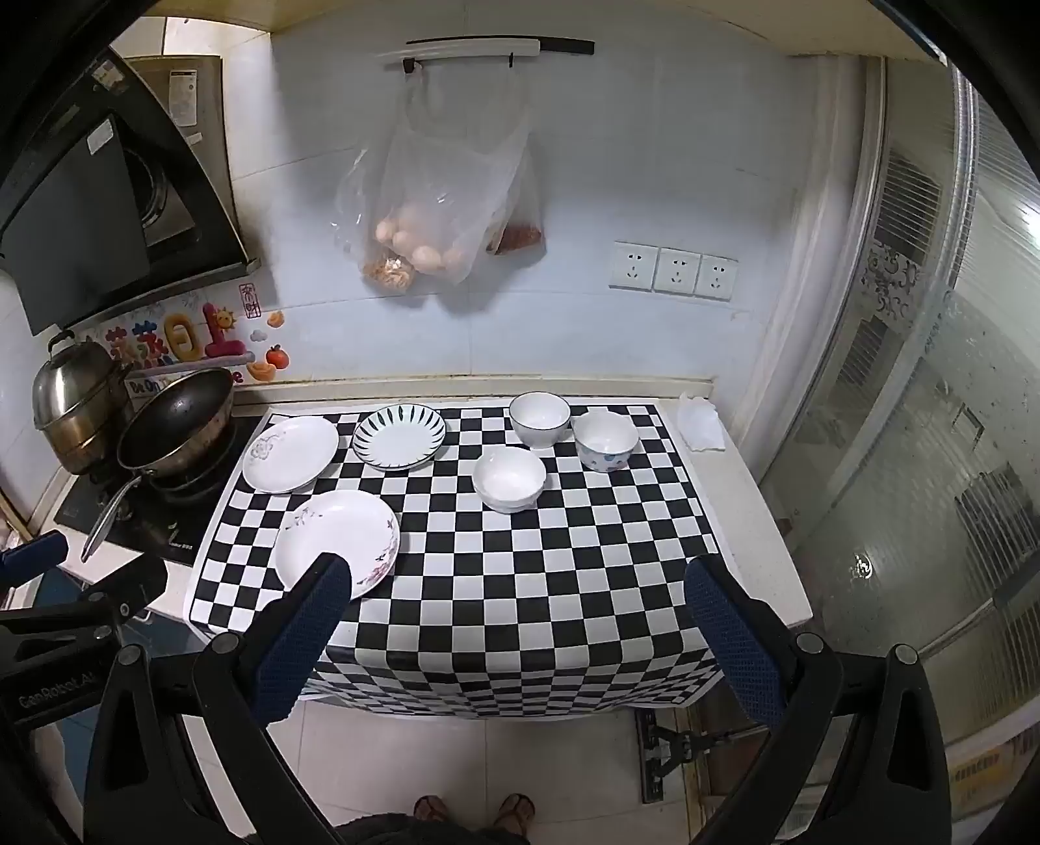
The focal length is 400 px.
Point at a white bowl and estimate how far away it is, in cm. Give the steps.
Location: (539, 418)
Edges: (510, 420), (569, 420)
Apparent size = 569 - 510 = 59 px
Real size ~ 10.5 cm
Distance = focal length * real size / apparent size = 400 * 10.5 / 59 = 71.2 cm
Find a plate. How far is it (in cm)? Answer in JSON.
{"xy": [294, 450], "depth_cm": 71.5}
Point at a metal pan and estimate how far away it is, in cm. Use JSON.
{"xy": [175, 429], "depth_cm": 64.9}
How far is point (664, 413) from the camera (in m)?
0.821
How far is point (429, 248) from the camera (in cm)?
56.4
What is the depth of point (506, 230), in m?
0.583
